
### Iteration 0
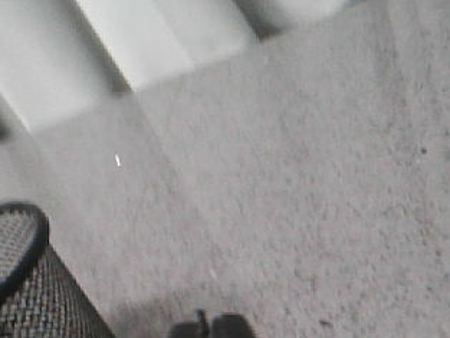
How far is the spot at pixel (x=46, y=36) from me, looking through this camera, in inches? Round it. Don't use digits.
Twenty-six inches

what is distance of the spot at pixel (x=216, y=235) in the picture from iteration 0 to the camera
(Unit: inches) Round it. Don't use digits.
Fifteen inches


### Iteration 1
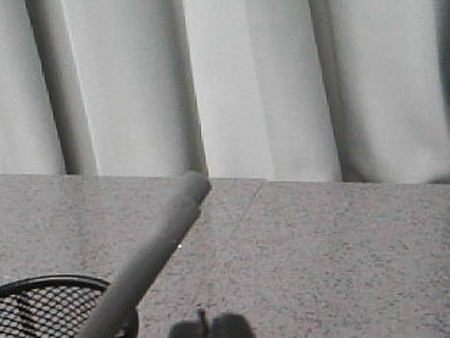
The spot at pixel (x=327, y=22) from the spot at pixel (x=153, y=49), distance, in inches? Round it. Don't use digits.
Six inches

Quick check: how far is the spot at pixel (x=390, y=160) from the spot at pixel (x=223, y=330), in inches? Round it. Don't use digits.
Twenty-three inches

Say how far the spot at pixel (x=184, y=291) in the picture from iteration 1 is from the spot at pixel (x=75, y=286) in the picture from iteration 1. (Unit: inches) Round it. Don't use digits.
Seven inches

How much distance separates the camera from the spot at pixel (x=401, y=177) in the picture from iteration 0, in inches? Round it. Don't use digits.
Fourteen inches


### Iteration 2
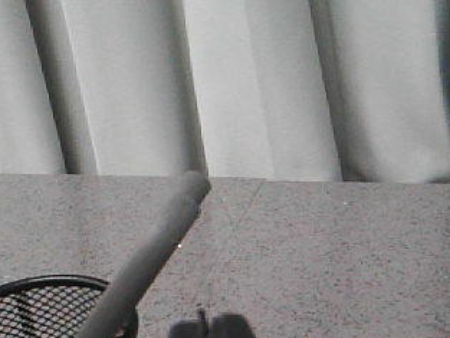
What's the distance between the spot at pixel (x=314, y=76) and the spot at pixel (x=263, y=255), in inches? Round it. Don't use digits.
Eight inches

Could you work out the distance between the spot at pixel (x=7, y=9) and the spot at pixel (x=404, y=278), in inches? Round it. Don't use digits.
Eighteen inches

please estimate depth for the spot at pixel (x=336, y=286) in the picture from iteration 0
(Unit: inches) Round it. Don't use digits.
Twelve inches

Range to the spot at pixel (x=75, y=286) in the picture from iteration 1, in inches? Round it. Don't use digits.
Thirteen inches

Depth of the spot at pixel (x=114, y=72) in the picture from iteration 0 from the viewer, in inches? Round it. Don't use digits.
Twenty-seven inches

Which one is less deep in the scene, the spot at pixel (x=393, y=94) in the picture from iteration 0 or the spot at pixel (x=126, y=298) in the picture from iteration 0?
The spot at pixel (x=126, y=298) in the picture from iteration 0

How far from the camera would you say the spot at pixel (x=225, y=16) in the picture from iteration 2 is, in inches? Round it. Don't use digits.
Twenty-five inches

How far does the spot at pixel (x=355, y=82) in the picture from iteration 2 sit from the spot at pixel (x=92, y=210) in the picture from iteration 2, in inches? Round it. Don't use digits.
Eleven inches

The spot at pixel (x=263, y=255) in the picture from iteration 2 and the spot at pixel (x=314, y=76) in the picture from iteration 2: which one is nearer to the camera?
The spot at pixel (x=263, y=255) in the picture from iteration 2

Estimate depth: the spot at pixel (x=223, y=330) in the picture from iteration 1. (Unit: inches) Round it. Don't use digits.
Four inches

